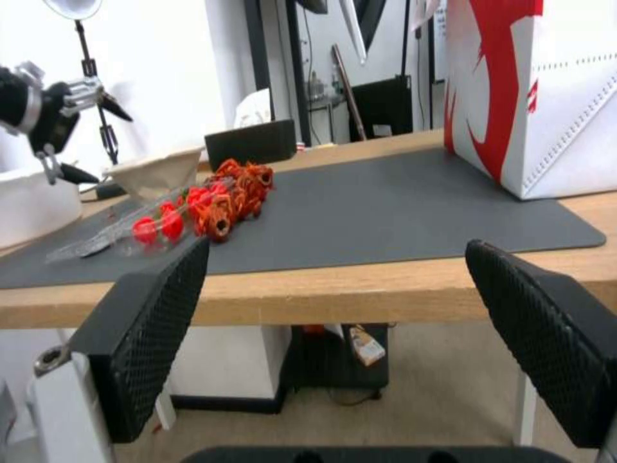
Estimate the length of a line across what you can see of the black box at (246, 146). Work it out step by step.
Real span ≈ 23.7 cm
Opposite edges: (208, 154), (295, 137)
Apparent span = √((295 − 208)² + (154 − 137)²) = 89 px
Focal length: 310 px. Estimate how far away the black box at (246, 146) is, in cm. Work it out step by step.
Distance from the camera = focal length × real span ÷ apparent span = 310 × 23.7 ÷ 89 = 82.6 cm
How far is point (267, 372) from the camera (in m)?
1.197
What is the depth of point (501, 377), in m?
1.161
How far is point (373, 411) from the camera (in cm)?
114.1
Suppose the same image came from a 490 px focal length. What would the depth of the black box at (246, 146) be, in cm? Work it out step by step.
Distance from the camera = focal length × real span ÷ apparent span = 490 × 23.7 ÷ 89 = 130.5 cm
